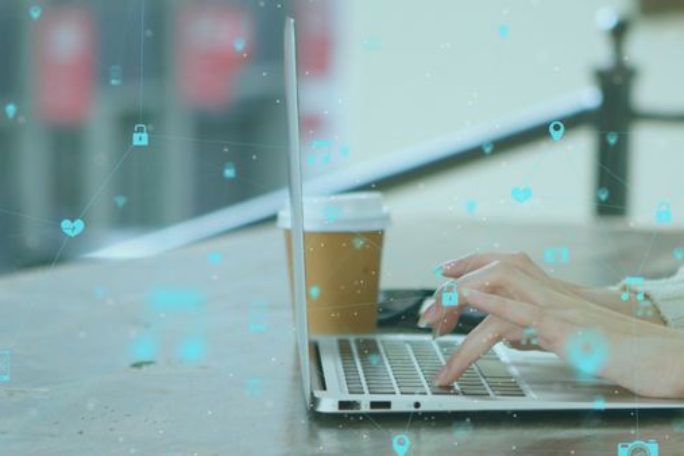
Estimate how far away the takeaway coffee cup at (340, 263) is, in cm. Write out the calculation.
Opposite edges: (333, 194), (333, 335)
Actual span ≈ 9.5 cm
Apparent span = 335 - 194 = 141 px
Focal length ≈ 1860 px
Depth = focal length × actual span / apparent span = 1860 × 9.5 / 141 = 125.3 cm
